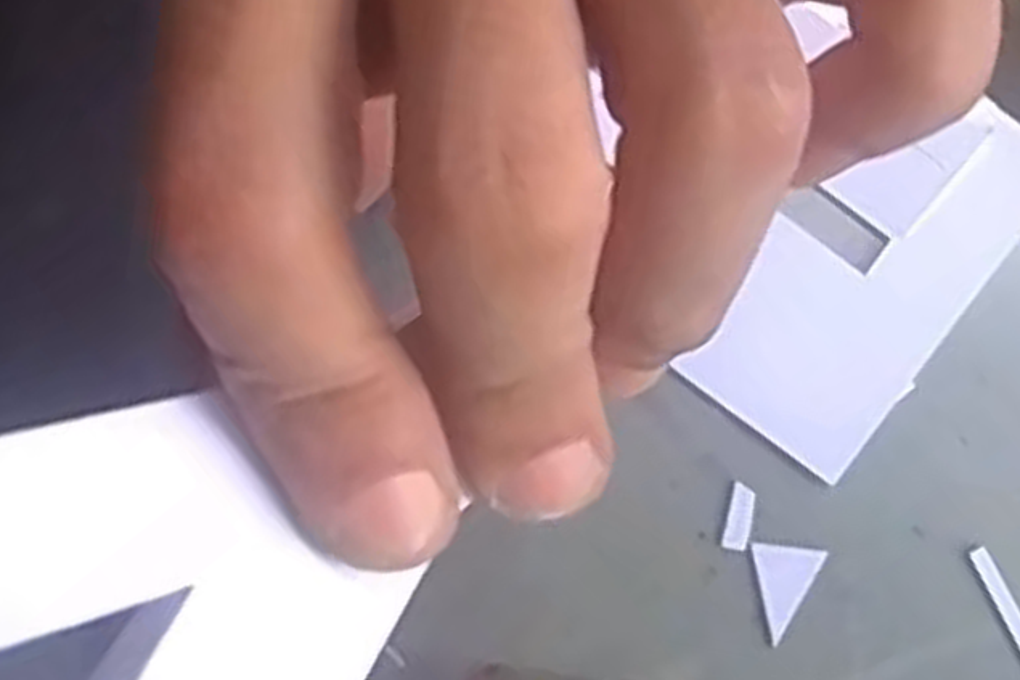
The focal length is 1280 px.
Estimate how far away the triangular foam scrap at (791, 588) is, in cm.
53.3
